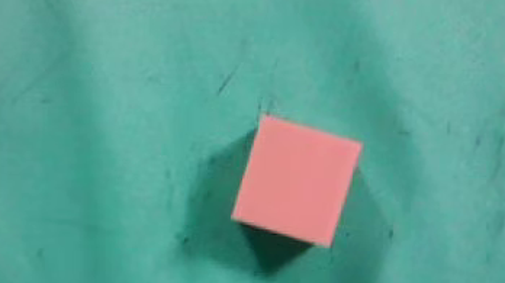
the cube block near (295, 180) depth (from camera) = 210 mm
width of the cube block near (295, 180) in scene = 30 mm
